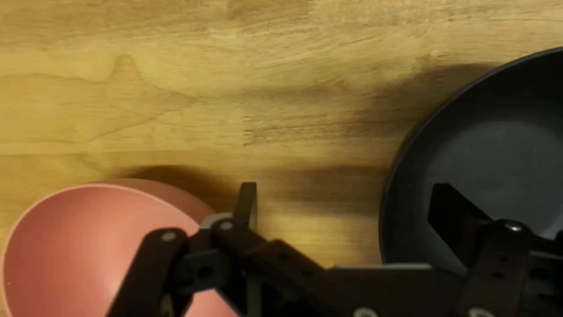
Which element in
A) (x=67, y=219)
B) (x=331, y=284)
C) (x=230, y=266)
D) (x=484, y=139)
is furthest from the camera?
(x=67, y=219)

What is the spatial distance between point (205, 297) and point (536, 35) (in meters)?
0.298

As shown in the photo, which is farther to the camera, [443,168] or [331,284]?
[443,168]

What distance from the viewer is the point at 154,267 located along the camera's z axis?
0.092 meters

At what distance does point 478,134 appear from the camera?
208 mm

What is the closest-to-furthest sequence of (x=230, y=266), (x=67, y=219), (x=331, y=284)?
(x=331, y=284) < (x=230, y=266) < (x=67, y=219)

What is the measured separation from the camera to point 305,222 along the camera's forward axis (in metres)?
0.245

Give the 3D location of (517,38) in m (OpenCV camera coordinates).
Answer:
(0.143, -0.073, 0.196)

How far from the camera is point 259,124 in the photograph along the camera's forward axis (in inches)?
9.14

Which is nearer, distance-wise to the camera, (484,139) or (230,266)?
(230,266)

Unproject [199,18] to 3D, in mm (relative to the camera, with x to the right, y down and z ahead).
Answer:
(-57, -97, 220)

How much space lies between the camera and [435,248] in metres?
0.219

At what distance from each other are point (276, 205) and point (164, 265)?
0.155 meters

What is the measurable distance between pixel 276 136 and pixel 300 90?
0.037m

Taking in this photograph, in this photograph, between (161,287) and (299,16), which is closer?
(161,287)

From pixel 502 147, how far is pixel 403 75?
0.258 ft

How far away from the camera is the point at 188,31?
0.733 ft

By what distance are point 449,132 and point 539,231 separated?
0.092m

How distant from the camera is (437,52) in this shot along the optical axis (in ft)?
0.670

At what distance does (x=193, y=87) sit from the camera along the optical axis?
233mm

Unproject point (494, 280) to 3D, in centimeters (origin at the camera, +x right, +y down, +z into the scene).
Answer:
(5.3, 3.0, 8.1)

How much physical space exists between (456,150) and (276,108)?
0.403ft

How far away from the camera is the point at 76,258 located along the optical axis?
0.838 ft
